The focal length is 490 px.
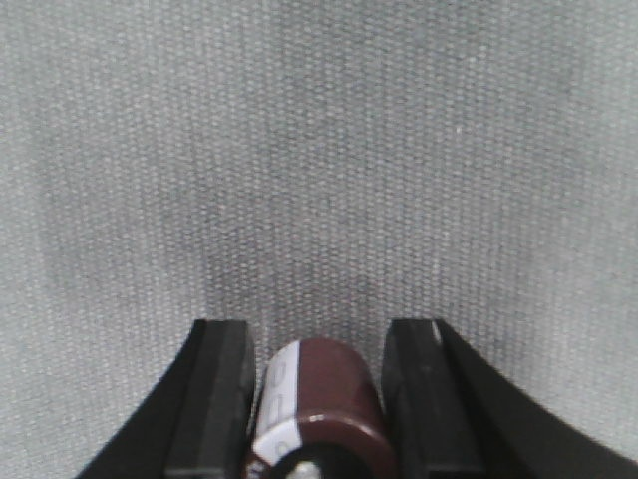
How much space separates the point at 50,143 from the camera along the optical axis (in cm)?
12.5

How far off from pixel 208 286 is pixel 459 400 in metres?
0.071

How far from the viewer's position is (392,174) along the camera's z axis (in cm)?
12.3

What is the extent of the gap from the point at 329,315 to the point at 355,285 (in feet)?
0.035

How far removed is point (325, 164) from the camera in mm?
123

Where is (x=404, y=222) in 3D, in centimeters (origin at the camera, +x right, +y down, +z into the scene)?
(2.2, 0.0, 12.5)

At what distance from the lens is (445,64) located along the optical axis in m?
0.117

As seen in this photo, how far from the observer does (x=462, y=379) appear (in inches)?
3.39

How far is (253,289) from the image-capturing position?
0.428 feet

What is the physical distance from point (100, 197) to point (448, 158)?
0.088 m

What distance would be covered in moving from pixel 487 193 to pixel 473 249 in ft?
0.049

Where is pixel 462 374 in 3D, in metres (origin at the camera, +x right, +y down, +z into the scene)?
(0.025, 0.026, 0.086)

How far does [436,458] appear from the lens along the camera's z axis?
7.1cm

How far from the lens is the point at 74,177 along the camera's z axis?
12.6cm

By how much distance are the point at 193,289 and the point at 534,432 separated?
8.9cm

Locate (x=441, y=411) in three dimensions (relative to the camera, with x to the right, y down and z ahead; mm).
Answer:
(20, 31, 81)

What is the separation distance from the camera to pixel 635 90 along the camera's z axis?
116mm

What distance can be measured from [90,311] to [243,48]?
0.080 meters
